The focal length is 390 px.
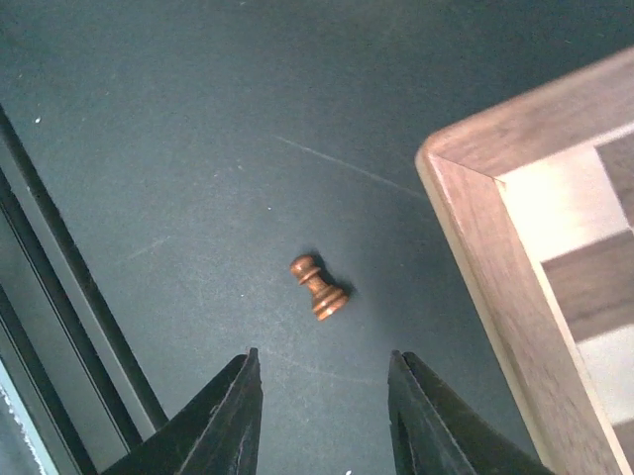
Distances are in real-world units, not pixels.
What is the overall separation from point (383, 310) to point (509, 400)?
0.063m

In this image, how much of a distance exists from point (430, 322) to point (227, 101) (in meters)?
0.130

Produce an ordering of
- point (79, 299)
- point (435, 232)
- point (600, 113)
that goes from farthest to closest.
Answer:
point (79, 299)
point (435, 232)
point (600, 113)

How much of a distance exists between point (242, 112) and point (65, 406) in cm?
16.5

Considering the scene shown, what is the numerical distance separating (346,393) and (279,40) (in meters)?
0.157

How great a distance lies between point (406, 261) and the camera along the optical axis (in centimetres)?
16.3

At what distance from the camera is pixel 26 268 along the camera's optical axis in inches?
7.40

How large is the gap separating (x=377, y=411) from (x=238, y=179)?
118 millimetres

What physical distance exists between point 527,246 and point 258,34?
5.50 inches

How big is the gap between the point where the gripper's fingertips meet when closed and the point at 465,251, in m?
0.073

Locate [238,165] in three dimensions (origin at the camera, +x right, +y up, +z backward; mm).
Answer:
(-33, 32, -172)

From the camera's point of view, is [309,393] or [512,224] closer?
[512,224]

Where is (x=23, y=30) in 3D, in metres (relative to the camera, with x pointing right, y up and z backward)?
(-0.140, 0.101, -0.186)

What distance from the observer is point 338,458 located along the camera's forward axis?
17.0 cm

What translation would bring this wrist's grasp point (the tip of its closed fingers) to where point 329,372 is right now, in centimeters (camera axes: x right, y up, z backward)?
(0.4, -2.5, -7.4)

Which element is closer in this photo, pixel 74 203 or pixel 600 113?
pixel 600 113

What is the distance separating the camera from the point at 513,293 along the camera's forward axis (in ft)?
0.439

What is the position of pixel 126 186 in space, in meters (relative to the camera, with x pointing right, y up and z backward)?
(-0.087, 0.024, -0.181)

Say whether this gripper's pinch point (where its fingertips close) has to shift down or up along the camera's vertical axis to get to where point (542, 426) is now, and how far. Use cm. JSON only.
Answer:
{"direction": "down", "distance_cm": 3.3}

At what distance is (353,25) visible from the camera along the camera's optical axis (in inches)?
6.41

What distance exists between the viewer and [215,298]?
0.578 feet

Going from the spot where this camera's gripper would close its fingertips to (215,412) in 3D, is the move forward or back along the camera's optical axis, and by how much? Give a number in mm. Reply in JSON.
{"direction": "back", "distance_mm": 32}

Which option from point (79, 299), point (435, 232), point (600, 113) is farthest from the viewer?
point (79, 299)

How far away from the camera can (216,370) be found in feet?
0.581

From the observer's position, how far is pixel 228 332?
0.576 ft

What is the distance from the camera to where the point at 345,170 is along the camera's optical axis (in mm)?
166

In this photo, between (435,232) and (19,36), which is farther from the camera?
(19,36)
